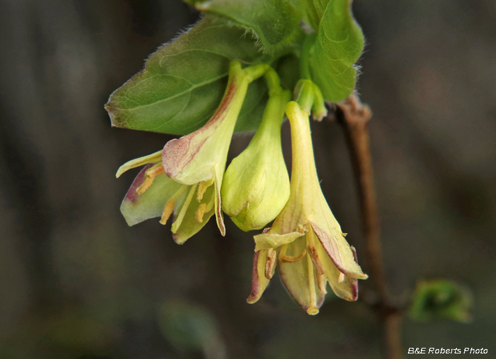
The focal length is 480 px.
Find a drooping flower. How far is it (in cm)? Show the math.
Pixel: (305, 235)
Edges: (294, 101), (310, 314)
Span in the image = sqrt((310 - 294)**2 + (314 - 101)**2) = 214 px
Real span ~ 2.0 cm
Distance = focal length * real span / span in the image = 480 * 2.0 / 214 = 4.5 cm
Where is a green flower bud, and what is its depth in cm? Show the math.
Pixel: (259, 169)
Edges: (245, 230), (276, 75)
Span in the image = sqrt((276 - 245)**2 + (230 - 75)**2) = 158 px
Real span ~ 1.4 cm
Distance = focal length * real span / span in the image = 480 * 1.4 / 158 = 4.3 cm
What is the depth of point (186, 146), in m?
0.04
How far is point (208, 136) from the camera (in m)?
0.04
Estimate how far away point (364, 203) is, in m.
0.07
